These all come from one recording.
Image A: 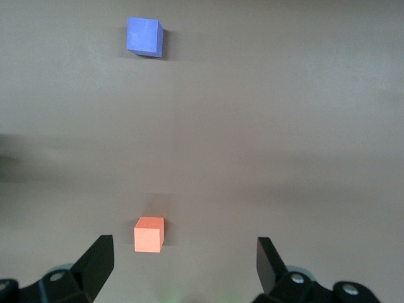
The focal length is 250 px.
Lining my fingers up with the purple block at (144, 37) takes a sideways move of 10.2cm left.
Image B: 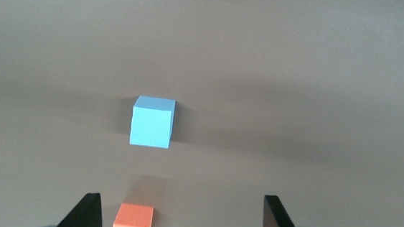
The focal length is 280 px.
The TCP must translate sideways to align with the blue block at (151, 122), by 6.3cm left.
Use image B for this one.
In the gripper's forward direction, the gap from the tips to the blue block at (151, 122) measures 24.7cm.
